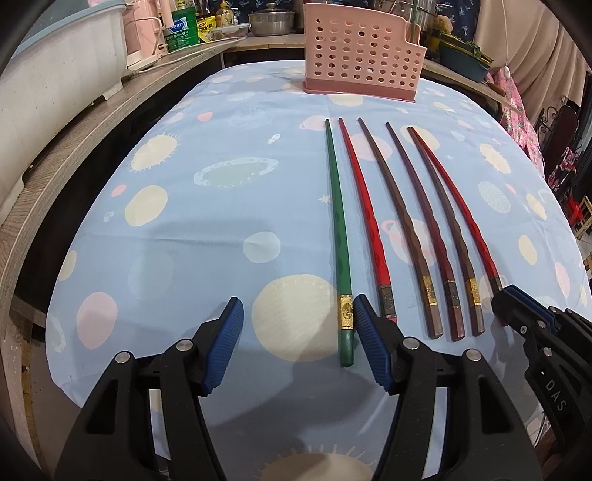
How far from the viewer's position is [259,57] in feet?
1.688

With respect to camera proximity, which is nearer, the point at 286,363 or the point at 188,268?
the point at 286,363

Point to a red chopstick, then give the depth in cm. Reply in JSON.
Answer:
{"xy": [365, 207], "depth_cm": 16.0}

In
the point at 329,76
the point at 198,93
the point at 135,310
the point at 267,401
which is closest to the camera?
the point at 267,401

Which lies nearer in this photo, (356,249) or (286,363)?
(286,363)

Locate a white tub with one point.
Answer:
(56,74)

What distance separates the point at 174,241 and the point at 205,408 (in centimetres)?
11.4

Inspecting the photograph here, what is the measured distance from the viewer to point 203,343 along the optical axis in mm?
78

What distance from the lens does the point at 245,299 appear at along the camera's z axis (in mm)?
127

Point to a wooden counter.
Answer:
[74, 155]

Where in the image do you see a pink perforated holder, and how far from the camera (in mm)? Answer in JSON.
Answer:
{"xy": [357, 56], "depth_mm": 231}

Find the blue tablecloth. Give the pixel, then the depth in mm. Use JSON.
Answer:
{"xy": [185, 222], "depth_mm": 157}

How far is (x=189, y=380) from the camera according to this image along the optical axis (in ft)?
0.193

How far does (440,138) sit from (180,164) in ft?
1.002

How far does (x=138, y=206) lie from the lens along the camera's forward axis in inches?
6.63

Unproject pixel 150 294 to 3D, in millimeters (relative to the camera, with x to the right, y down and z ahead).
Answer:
(-97, 36, 126)

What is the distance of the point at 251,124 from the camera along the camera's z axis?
23.2cm

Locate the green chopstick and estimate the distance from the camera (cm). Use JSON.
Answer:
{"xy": [339, 229], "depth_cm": 15.0}

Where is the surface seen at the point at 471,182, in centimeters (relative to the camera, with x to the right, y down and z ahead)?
(18.7, -6.2, 18.4)

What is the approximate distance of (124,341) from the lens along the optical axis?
0.348 feet

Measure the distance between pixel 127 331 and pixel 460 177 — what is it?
31.9 cm

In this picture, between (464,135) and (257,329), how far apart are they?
14.02 inches

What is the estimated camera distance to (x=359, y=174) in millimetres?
178
